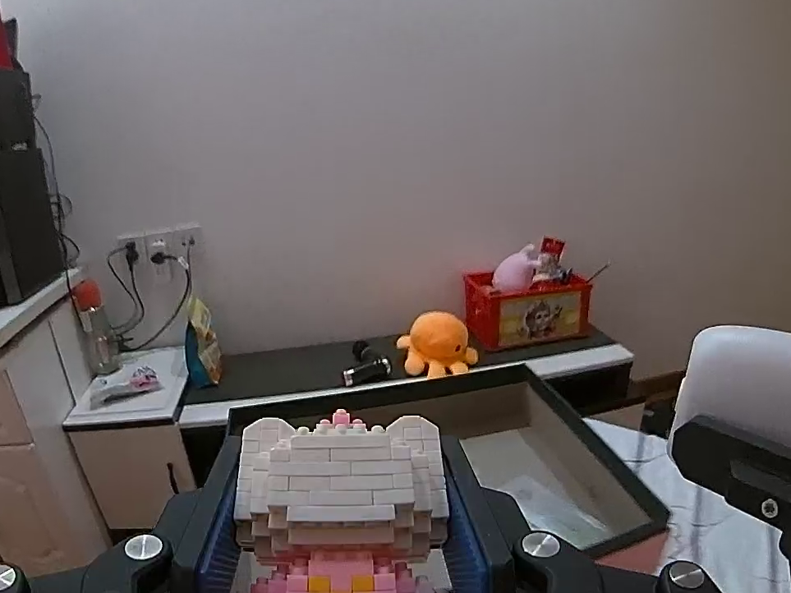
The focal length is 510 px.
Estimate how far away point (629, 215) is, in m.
1.449
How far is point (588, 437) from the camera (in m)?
0.344
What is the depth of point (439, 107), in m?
1.293
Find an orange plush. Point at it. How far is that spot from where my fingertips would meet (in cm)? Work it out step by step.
Where the fingertips would meet: pixel (334, 451), depth ≈ 13.1 cm
Orange plush: pixel (437, 347), depth ≈ 119.4 cm
Forward = object depth - fingertip depth = 119.4 - 13.1 = 106.3 cm
Right of the fingertips ≈ 24.2 cm
Down from the fingertips ≈ 3.1 cm
Total distance = √(forward² + right² + down²) = √(106.3² + 24.2² + 3.1²) = 109.1 cm
